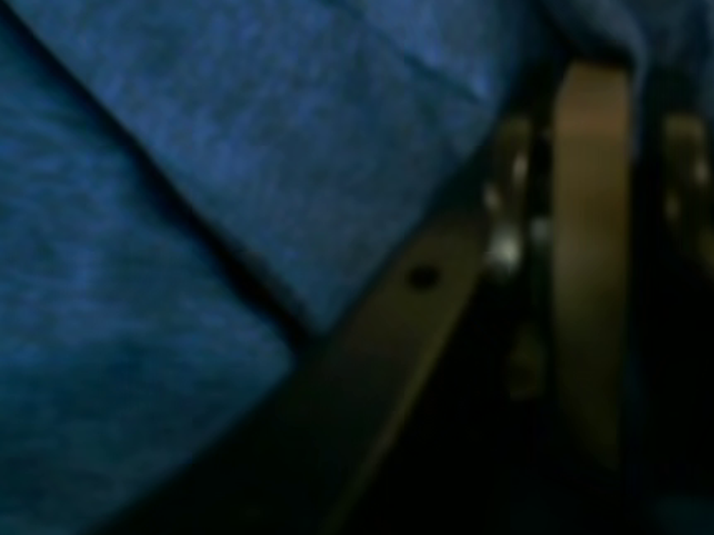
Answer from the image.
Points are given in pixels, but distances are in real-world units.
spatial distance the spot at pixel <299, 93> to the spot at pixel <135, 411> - 48 mm.
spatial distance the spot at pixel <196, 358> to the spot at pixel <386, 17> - 52 mm.
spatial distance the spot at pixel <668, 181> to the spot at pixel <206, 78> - 62 mm.
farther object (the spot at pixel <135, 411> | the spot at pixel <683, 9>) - The spot at pixel <135, 411>.
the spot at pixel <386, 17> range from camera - 115 mm.
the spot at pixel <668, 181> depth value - 92 mm.
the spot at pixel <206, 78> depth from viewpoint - 125 mm.
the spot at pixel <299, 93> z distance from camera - 122 mm.
